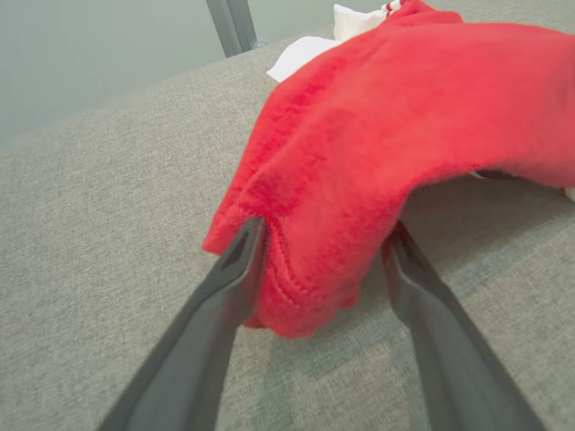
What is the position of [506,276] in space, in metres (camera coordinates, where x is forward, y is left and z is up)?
(0.120, -0.086, -0.024)

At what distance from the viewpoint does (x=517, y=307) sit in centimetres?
11.3

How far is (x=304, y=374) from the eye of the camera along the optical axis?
0.116 metres

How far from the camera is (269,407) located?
0.113 meters

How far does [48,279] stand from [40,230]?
3.6 cm

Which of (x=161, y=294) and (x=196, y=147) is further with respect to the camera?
(x=196, y=147)

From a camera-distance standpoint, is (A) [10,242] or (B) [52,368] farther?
(A) [10,242]

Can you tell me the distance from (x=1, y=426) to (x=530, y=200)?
0.773 ft

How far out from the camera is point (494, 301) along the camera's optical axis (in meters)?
0.116

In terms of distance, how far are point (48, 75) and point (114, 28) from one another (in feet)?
0.402

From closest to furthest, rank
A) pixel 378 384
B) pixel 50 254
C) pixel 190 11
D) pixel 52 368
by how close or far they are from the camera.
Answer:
1. pixel 378 384
2. pixel 52 368
3. pixel 50 254
4. pixel 190 11

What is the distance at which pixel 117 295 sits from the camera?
14.9 cm

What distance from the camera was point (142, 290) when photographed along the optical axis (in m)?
0.148

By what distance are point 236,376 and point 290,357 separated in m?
0.021

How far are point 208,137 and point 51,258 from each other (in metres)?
0.106

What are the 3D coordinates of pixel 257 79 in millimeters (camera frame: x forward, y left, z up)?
(235, 22, 98)

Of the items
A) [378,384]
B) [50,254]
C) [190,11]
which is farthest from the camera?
[190,11]

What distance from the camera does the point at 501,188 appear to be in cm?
14.2

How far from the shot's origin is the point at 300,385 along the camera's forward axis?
0.114 metres

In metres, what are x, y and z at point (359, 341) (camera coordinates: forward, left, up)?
(0.119, -0.027, -0.047)

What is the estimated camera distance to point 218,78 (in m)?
0.244

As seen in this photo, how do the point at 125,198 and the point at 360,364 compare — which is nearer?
the point at 360,364

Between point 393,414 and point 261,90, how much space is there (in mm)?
203
